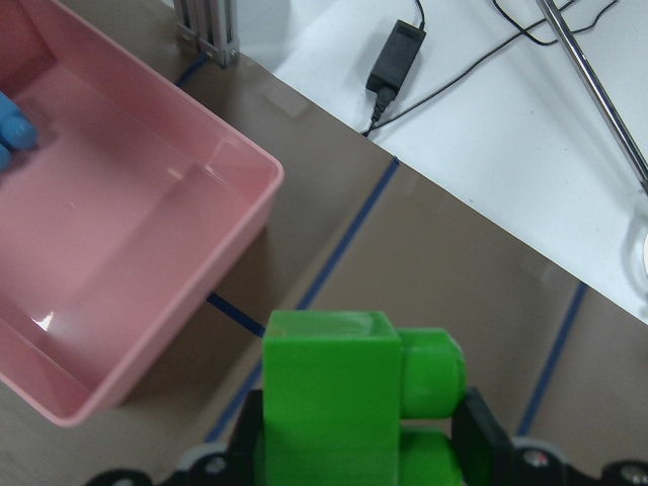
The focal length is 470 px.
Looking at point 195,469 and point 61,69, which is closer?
point 195,469

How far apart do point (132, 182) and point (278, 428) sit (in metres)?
0.39

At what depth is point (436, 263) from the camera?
0.49 metres

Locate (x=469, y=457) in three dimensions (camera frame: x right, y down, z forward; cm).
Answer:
(4.1, 6.2, 13.5)

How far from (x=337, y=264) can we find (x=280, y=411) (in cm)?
34.1

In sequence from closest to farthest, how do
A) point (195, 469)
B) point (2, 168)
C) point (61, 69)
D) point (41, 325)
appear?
point (195, 469) < point (41, 325) < point (2, 168) < point (61, 69)

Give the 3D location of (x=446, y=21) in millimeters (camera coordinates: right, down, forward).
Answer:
(175, -323, 687)

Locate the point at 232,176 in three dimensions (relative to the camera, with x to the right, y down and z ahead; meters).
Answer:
(-0.090, -0.064, 0.452)

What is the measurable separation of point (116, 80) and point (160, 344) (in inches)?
9.83

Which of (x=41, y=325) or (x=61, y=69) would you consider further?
(x=61, y=69)

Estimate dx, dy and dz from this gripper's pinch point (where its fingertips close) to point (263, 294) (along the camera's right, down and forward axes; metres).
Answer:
(-0.071, -0.009, 0.290)

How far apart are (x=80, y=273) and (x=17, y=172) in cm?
12.2

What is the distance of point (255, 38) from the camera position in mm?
636

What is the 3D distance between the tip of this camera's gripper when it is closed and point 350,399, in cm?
3.2

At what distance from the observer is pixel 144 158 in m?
0.47

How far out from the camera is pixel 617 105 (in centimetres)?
68.2

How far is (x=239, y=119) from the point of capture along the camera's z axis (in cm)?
50.6

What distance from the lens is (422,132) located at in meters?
0.62

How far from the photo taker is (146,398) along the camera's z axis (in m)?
0.41

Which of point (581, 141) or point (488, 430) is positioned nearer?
point (488, 430)

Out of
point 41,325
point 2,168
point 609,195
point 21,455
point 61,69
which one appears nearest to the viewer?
point 21,455

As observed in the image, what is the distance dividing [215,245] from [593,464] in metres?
0.41

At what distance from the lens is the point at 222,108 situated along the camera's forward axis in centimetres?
50.7

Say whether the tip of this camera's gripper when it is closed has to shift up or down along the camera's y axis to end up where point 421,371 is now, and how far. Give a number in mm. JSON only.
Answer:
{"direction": "up", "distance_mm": 20}

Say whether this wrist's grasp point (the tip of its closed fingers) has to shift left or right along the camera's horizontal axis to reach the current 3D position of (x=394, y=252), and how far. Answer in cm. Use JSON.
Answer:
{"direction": "right", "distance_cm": 5.8}

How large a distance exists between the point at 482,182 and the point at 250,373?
0.38 m

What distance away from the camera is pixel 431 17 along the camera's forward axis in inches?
27.03
